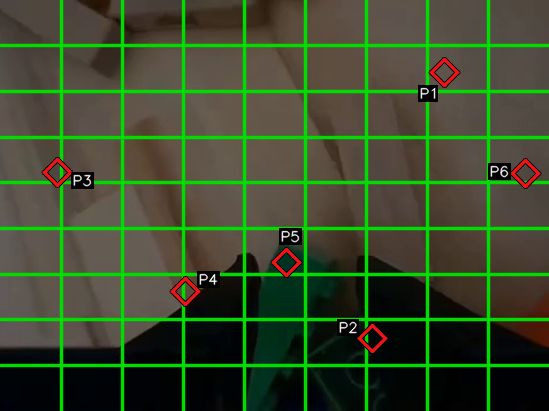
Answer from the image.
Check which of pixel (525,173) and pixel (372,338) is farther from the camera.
pixel (525,173)
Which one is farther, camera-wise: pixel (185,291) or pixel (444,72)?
pixel (185,291)
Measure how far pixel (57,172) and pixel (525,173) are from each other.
22.1 cm
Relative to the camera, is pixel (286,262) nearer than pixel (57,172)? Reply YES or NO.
YES
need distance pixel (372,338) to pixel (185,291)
10.5 cm
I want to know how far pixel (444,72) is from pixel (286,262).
10.2 cm
